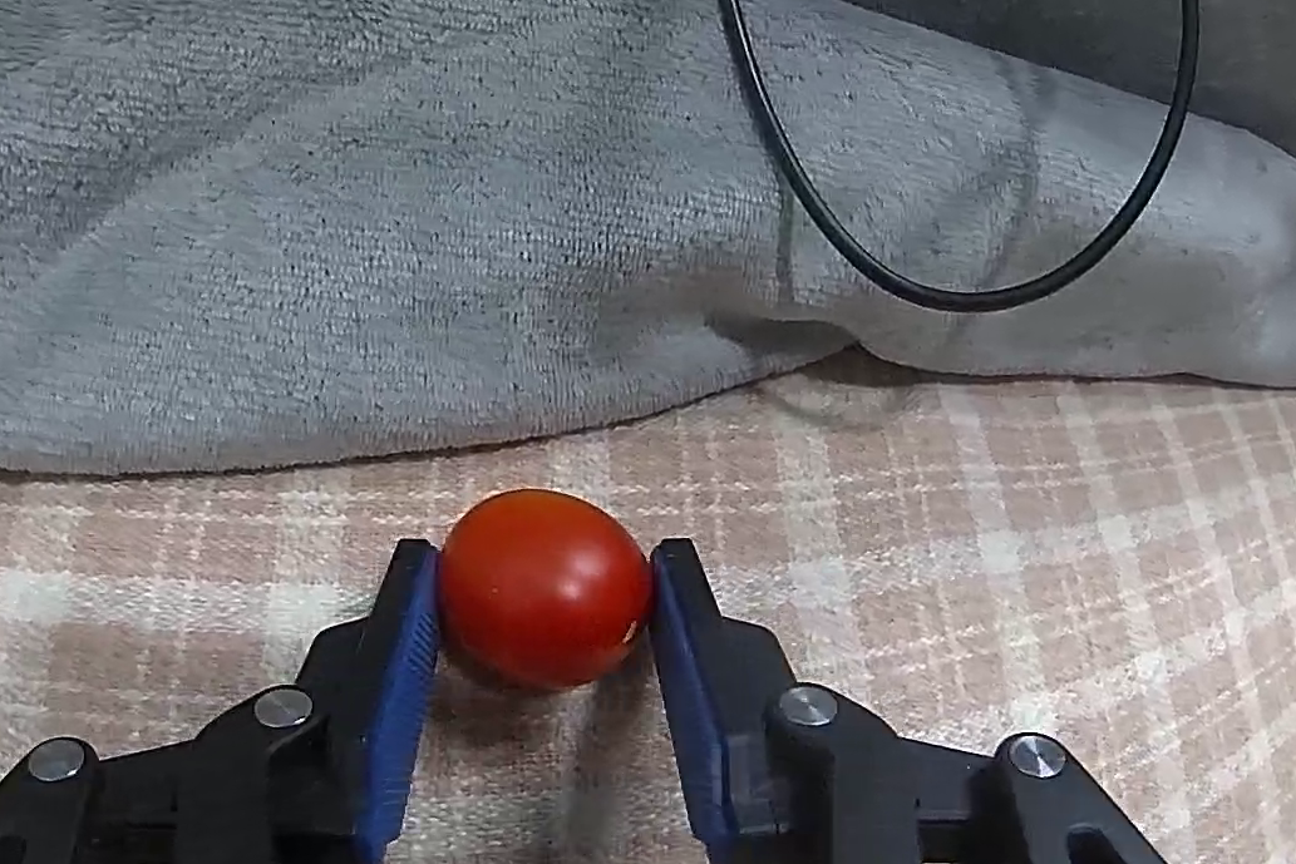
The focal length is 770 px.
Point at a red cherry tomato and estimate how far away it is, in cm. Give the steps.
Pixel: (543, 591)
Opposite edges: (444, 541), (635, 636)
Size in the image = √((635 − 444)² + (636 − 541)²) = 213 px
Actual size ≈ 3.1 cm
Distance from the camera = focal length × actual size / size in the image = 770 × 3.1 / 213 = 11.2 cm
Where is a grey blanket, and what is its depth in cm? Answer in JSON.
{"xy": [28, 194], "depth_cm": 10.4}
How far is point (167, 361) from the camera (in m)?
0.117
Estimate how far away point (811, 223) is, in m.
0.133
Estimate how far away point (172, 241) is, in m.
0.114
